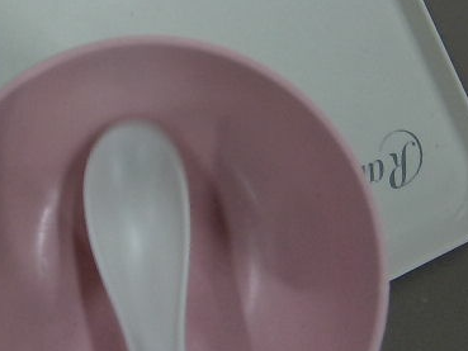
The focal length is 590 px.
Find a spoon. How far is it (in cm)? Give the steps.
Position in the image: (137, 191)
Edges: (99, 267), (188, 267)
Span in the image = 188 − 99 = 89 px
True span ≈ 3.1 cm
Distance from the camera = focal length × true span / span in the image = 590 × 3.1 / 89 = 20.6 cm
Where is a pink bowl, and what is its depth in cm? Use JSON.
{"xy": [15, 331], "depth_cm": 19.5}
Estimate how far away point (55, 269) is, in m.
0.213
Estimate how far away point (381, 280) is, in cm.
17.2
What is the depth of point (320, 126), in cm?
17.8
